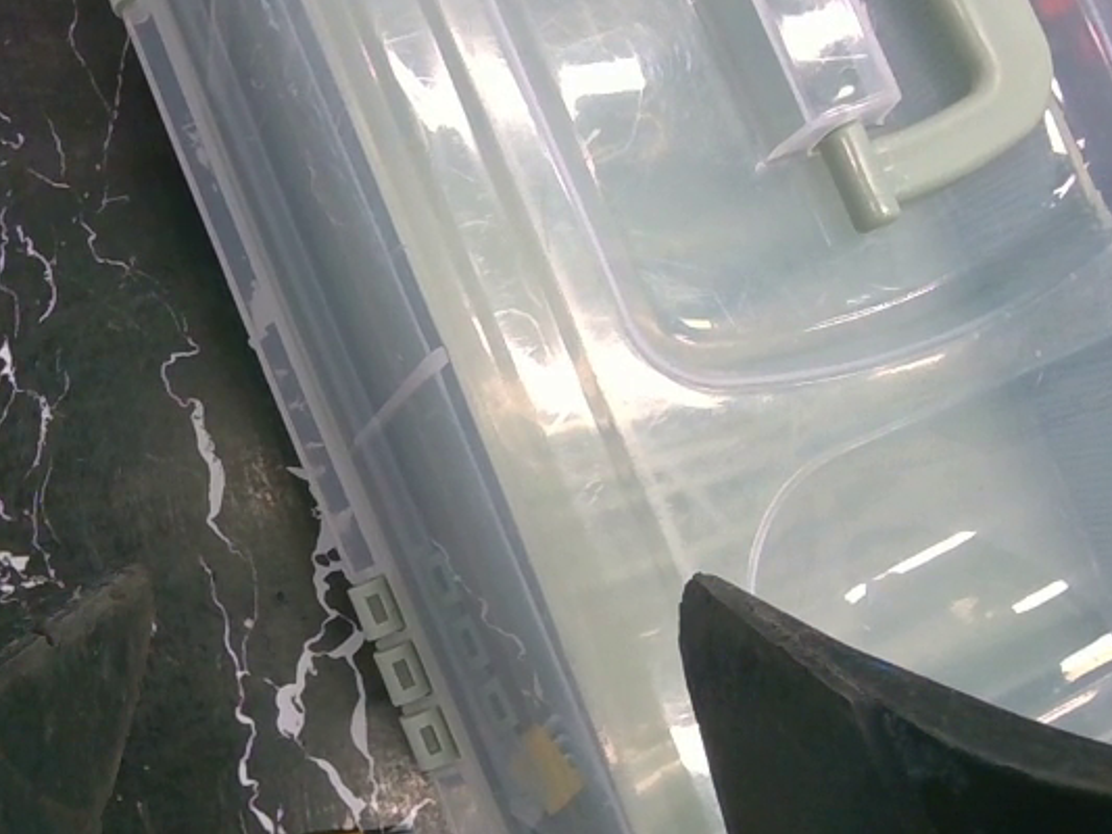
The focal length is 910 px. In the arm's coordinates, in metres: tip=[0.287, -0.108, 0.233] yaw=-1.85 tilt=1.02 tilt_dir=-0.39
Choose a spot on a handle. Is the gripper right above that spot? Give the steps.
Handle: pixel (912, 161)
Where the gripper would land: (321, 598)
Offset right in the image ≈ 0.103 m
Offset up in the image ≈ 0.088 m
Image right, in the arm's axes = (cos(yaw), sin(yaw)) = (cos(-1.85), sin(-1.85)) = (-0.276, -0.961)
Image up, in the arm's axes = (-sin(yaw), cos(yaw)) = (0.961, -0.276)
Move = offset right * image right + offset up * image up = 0.103 * (-0.276, -0.961) + 0.088 * (0.961, -0.276) = (0.056, -0.123) m
Target = tip + move = (0.287, -0.108) + (0.056, -0.123) = (0.343, -0.231) m
Length of the move = sqrt(0.056^2 + (-0.123)^2) = 0.135 m
Lined up (within 0.02 m)? 0.135 >= 0.02, so no
